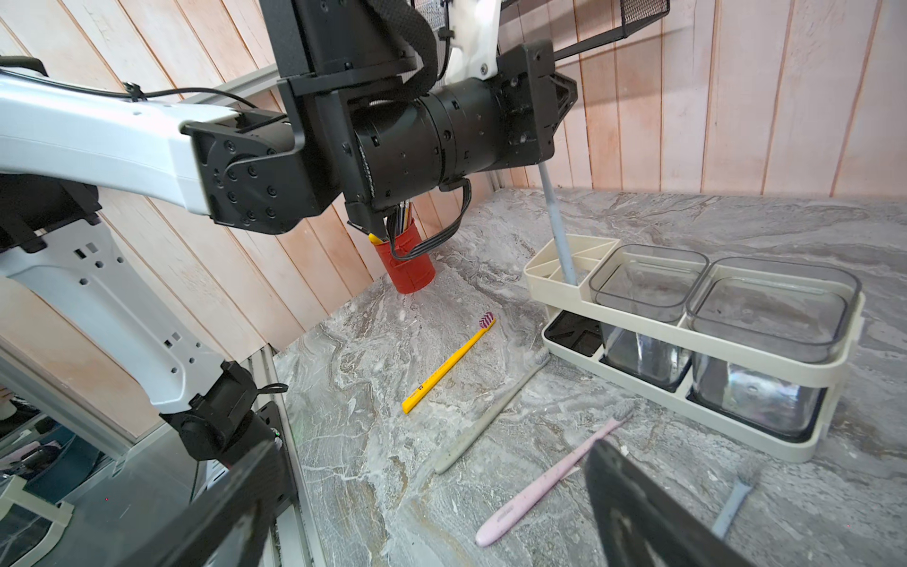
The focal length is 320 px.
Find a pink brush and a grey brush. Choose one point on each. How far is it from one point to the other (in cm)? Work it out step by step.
Pink brush: pixel (508, 514), depth ~ 27.9 cm
Grey brush: pixel (467, 438), depth ~ 34.8 cm
Offset across the image ~ 4.2 cm
Depth offset = 34.8 - 27.9 = 6.9 cm
Total distance = sqrt(offset across the image**2 + depth offset**2) = sqrt(4.2**2 + 6.9**2) = 8.1 cm
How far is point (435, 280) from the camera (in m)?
0.652
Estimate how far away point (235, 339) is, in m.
0.672
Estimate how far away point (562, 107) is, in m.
0.215
